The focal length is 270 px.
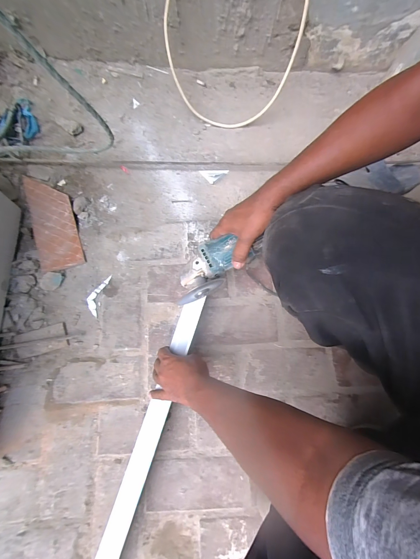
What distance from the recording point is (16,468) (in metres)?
0.551

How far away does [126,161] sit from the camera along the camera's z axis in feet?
2.381

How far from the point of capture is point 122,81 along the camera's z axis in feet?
2.620

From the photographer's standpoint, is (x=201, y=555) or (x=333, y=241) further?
(x=201, y=555)

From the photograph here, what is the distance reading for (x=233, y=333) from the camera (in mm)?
620

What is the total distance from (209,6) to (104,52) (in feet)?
1.075

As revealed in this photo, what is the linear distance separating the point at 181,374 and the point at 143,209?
461mm

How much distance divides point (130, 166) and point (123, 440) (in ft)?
2.223

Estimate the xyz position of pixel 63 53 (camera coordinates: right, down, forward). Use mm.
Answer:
(-426, -658, 774)

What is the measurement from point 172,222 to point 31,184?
15.15 inches

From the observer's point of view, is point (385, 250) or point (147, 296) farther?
point (147, 296)

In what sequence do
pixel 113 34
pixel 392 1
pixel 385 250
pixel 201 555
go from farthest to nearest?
pixel 113 34 → pixel 392 1 → pixel 201 555 → pixel 385 250

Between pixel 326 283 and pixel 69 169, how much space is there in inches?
29.50

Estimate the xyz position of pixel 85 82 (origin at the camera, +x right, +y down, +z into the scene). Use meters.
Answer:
(-0.366, -0.584, 0.787)

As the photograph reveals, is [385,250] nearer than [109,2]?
Yes

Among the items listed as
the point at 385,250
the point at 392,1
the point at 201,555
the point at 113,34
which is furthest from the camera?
the point at 113,34

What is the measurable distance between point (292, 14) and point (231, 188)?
0.435m

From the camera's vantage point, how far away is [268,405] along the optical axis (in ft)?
1.005

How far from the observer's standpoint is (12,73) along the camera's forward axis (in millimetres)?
783

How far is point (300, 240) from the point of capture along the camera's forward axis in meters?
0.257

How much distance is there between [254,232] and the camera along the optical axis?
0.447m

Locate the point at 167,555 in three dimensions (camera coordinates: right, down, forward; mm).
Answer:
(-82, 533, 515)

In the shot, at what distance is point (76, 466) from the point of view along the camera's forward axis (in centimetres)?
55.2
